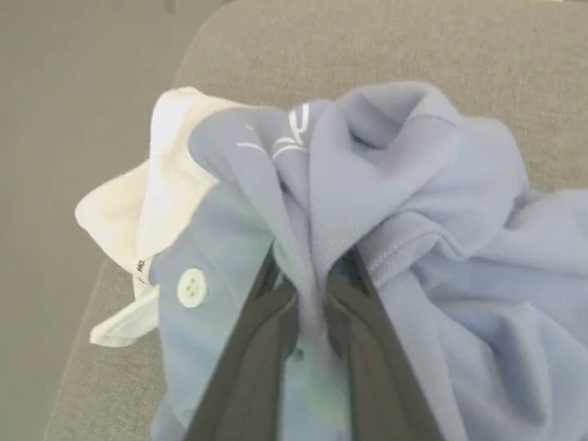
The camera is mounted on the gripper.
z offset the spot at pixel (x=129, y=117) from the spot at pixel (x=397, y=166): 25.0 inches
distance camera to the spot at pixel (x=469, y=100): 9.1 inches
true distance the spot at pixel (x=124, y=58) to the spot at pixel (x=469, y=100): 30.0 inches
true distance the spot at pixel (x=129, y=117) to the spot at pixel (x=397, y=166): 29.4 inches
